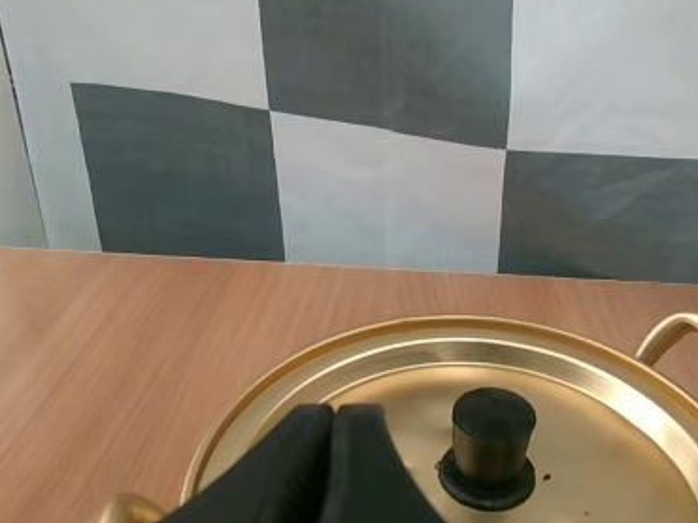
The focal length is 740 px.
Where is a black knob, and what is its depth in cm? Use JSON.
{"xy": [485, 471], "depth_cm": 21.8}
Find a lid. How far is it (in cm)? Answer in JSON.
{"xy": [632, 512], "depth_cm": 21.6}
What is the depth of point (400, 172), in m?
0.46
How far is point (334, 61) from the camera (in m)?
0.45
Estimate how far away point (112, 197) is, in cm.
53.2
